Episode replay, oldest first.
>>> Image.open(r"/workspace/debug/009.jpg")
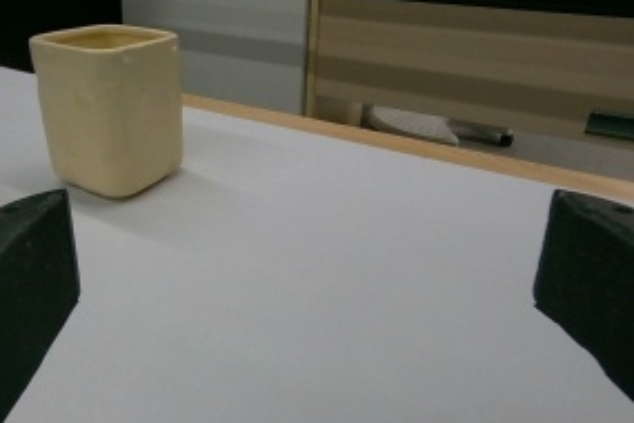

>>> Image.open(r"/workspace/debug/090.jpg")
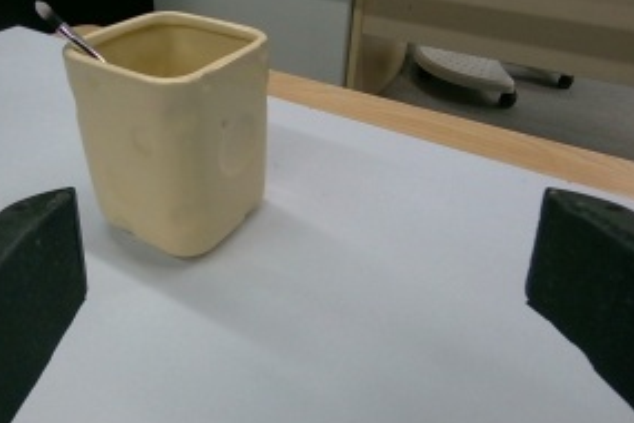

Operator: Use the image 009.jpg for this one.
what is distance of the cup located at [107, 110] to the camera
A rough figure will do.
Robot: About 31 centimeters.
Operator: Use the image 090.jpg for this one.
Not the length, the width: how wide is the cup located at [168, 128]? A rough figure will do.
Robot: About 10 centimeters.
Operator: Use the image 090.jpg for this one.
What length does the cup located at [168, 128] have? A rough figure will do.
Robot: About 14 centimeters.
